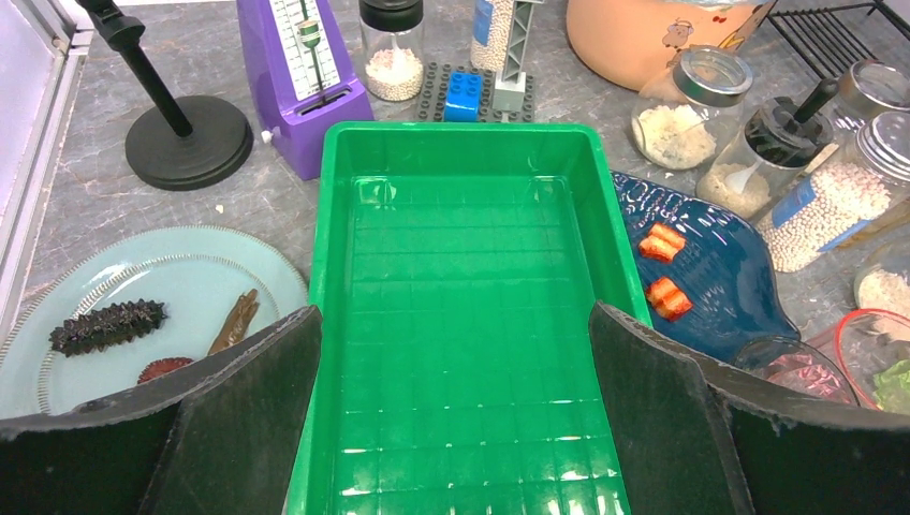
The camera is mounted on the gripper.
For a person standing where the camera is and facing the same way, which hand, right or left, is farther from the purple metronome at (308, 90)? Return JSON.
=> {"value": "right"}
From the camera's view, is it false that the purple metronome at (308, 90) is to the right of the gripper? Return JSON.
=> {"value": "yes"}
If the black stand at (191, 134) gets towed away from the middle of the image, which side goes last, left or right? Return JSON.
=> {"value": "right"}
